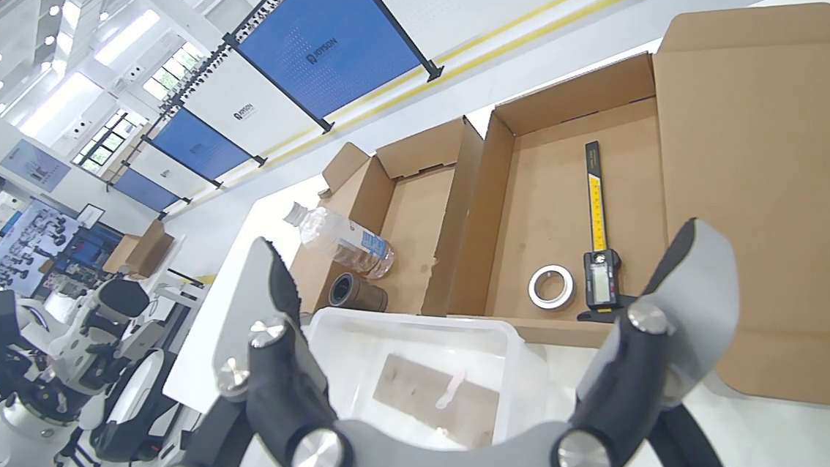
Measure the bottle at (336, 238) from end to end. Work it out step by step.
Real size ≈ 17.3 cm
Endpoints: (287, 214), (391, 264)
Size in pixels = √((391 - 287)² + (264 - 214)²) = 115 px
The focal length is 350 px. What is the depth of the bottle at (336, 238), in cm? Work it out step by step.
Depth = focal length × real size / size in pixels = 350 × 17.3 / 115 = 52.7 cm
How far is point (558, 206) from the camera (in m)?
0.439
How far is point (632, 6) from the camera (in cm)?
178.9
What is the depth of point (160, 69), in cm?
445.3
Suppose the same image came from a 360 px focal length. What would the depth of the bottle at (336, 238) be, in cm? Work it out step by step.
Depth = focal length × real size / size in pixels = 360 × 17.3 / 115 = 54.2 cm
